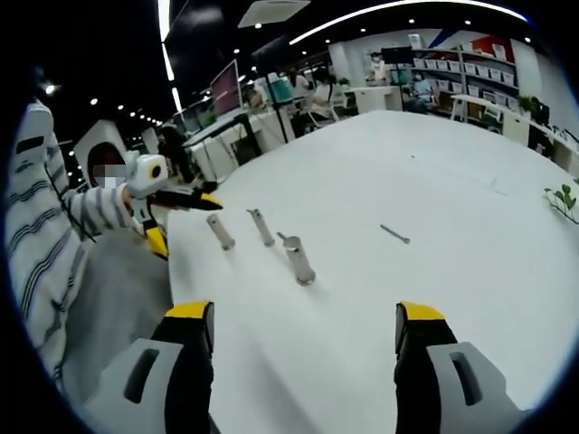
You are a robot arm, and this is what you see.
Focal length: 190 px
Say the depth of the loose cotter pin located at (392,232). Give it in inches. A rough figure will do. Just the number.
10
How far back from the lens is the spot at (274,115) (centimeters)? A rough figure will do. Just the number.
191
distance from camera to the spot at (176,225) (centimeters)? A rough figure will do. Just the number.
44
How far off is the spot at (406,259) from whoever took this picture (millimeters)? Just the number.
207
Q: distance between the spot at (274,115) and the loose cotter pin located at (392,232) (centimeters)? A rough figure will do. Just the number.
208
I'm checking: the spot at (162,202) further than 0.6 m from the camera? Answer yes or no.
No.
